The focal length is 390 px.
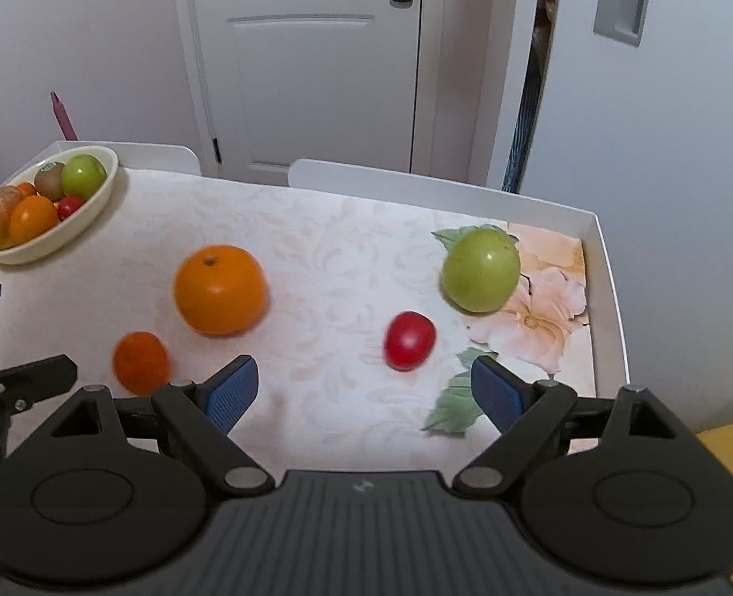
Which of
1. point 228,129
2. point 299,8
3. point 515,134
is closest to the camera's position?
point 515,134

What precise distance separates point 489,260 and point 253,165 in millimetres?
1382

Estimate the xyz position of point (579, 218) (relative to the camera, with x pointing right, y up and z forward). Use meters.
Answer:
(0.176, 0.063, 0.293)

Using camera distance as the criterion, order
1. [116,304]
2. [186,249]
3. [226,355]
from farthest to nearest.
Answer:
1. [186,249]
2. [116,304]
3. [226,355]

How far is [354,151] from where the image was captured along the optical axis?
1.277 meters

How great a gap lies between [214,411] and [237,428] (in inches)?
4.99

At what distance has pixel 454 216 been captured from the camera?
1.074 ft

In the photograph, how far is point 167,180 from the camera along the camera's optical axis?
1.231ft

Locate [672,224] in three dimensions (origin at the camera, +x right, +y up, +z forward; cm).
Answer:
(33.6, 7.3, 33.9)

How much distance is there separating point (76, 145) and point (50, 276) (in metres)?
0.222

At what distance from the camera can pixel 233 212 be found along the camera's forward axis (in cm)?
34.0

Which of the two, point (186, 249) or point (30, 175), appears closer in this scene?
point (186, 249)

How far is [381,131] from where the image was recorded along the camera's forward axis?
1.194 meters

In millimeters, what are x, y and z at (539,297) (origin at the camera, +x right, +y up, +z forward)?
(127, -1, 277)

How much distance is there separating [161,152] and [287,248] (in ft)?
0.657

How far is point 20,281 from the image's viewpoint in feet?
0.913

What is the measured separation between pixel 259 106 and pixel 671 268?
1.285 metres

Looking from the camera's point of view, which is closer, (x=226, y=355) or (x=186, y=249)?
(x=226, y=355)

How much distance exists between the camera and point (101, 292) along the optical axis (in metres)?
0.275

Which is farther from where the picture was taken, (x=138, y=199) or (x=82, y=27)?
(x=82, y=27)

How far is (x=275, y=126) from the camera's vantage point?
1277mm

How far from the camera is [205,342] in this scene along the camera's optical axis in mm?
249

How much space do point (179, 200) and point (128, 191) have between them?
0.080 m
